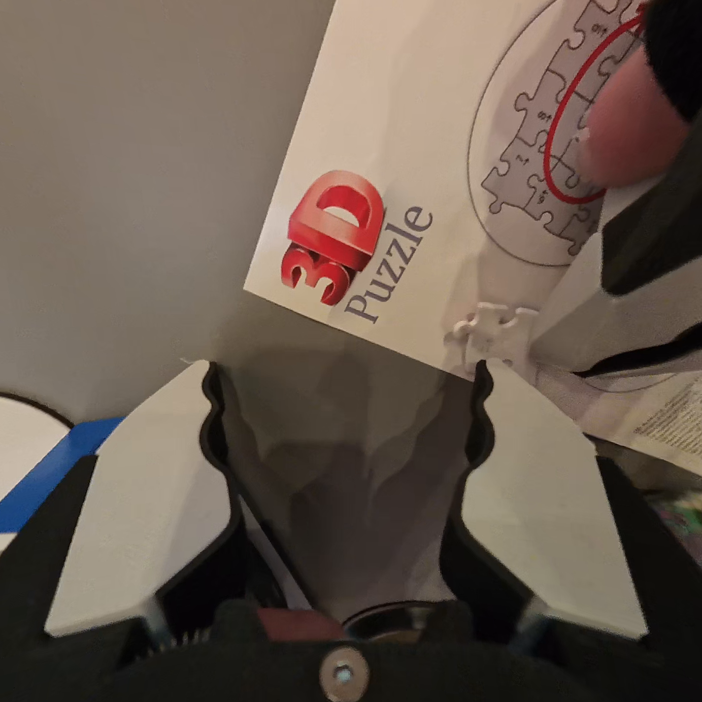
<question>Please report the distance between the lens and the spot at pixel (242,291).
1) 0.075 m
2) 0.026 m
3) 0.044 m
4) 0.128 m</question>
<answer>4)</answer>
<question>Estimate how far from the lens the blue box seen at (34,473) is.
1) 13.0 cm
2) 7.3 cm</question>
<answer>1)</answer>
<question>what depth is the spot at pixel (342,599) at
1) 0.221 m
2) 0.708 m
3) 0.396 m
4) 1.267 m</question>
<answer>1)</answer>
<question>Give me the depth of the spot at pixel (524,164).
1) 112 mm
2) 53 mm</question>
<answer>1)</answer>
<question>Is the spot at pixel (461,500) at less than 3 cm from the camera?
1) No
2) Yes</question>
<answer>1)</answer>
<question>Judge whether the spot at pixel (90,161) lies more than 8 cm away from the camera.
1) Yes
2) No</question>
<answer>1)</answer>
